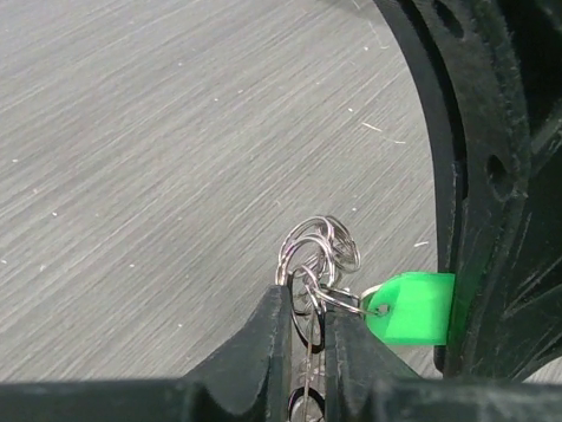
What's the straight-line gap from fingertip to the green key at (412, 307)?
Around 0.033 meters, I'd say.

